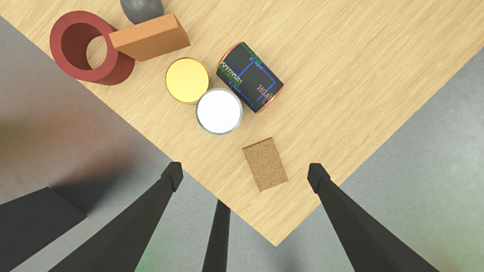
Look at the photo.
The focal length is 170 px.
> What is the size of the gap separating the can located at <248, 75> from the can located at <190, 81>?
1.2 cm
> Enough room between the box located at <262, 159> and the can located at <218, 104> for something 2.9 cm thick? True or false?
true
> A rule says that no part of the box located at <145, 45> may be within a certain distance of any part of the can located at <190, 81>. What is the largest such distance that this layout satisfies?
2.7 cm
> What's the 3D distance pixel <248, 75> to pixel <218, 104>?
8.2 cm
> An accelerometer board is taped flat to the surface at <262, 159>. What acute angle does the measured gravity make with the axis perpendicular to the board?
0°
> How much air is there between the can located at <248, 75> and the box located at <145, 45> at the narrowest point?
7.7 cm
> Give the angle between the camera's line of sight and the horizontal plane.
82°
